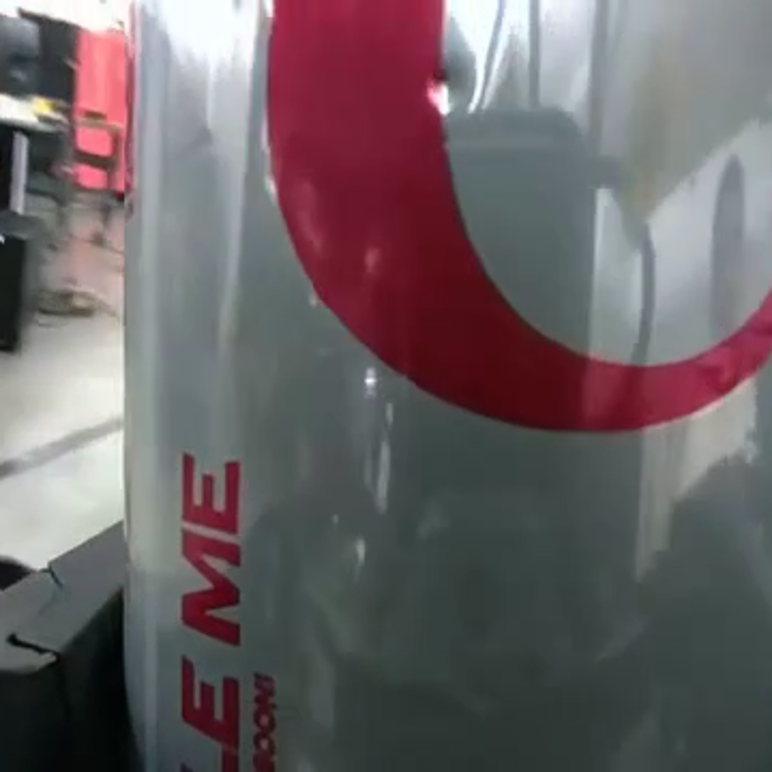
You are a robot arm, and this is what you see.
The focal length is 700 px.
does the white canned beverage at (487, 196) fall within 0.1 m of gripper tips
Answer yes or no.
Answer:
yes
